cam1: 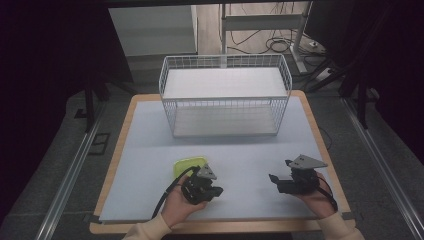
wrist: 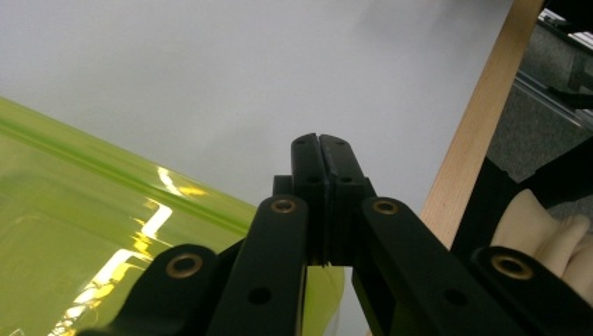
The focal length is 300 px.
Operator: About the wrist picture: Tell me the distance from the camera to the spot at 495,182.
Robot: 334 millimeters
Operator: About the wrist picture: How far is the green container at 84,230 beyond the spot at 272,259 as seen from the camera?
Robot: 68 millimeters
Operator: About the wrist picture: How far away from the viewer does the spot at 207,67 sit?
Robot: 167 millimeters
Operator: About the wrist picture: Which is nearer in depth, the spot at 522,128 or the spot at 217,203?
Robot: The spot at 217,203
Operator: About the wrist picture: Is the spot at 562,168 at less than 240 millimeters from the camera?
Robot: No
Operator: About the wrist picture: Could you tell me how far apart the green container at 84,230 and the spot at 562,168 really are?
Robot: 543 millimeters
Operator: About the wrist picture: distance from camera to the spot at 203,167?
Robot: 148 millimeters
